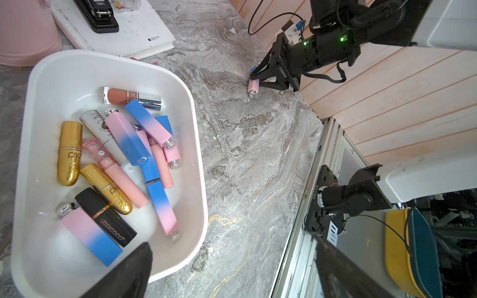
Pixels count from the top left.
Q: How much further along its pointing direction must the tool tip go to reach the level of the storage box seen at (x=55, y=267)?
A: 36 mm.
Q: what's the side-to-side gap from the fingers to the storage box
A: Probably 177 mm to the left.
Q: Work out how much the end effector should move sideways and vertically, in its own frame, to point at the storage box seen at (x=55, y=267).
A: Move 177 mm to the left and 81 mm down.
